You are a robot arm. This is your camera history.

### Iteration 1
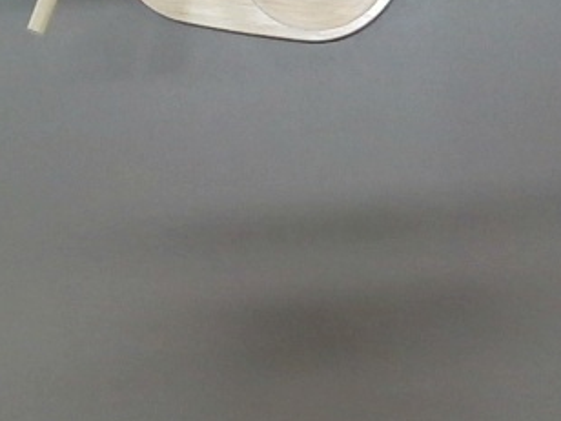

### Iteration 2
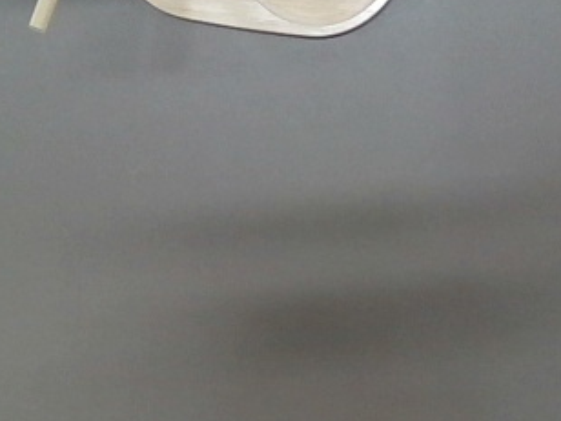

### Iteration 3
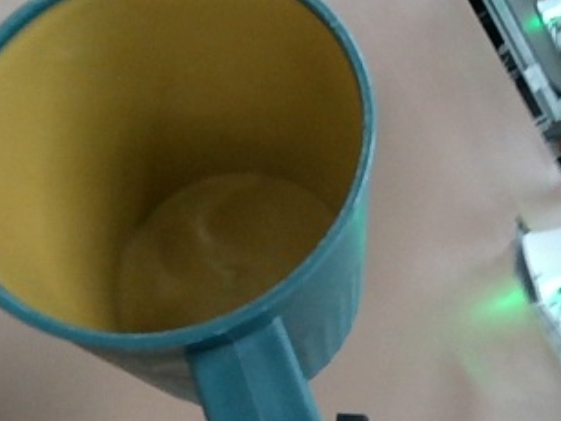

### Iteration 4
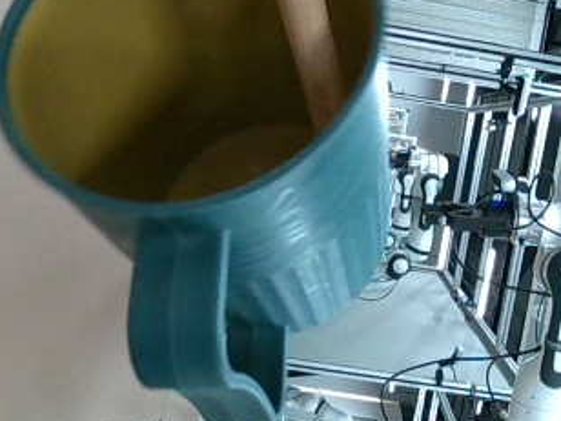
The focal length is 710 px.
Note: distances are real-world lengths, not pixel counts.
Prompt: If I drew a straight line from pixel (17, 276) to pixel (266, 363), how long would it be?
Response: Approximately 539 mm.

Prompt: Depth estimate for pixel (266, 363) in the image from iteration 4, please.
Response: Approximately 172 mm.

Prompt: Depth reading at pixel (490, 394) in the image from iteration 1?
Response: Approximately 569 mm.

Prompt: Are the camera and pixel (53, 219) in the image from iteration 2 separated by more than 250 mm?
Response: Yes.

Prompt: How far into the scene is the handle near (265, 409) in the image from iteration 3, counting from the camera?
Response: Approximately 110 mm.

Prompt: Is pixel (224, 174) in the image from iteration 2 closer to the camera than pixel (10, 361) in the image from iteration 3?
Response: No.

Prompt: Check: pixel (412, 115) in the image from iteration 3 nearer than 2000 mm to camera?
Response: Yes.

